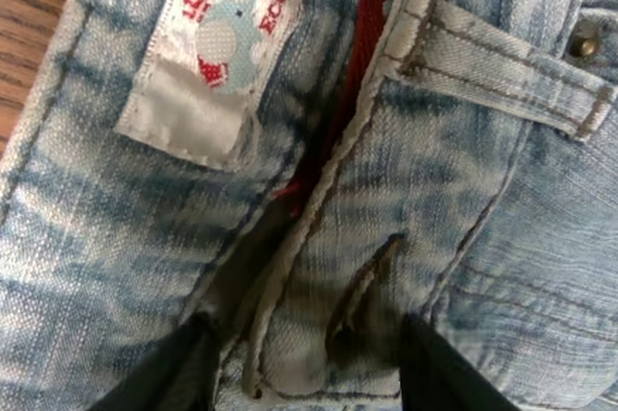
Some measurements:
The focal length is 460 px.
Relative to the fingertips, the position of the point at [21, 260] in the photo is higher.
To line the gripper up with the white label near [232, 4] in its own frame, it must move 6 cm up.
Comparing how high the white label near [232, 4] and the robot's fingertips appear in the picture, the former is higher.
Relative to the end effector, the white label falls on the left.
